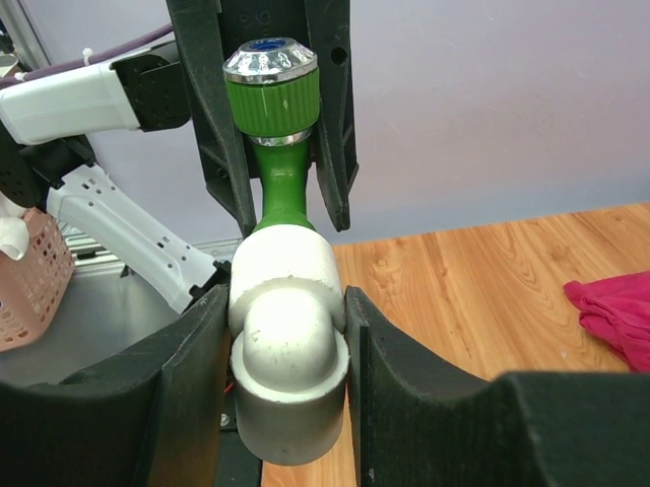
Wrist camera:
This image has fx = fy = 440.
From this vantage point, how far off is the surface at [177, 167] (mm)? Its depth is about 752 mm.
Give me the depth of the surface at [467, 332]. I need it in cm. Estimated at 57.4 cm.
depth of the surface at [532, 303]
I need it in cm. Roughly 59.6 cm.
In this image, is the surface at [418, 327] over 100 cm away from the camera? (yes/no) no
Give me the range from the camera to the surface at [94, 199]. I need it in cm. The depth is 46.7 cm.
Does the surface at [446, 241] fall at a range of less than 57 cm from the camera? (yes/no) no
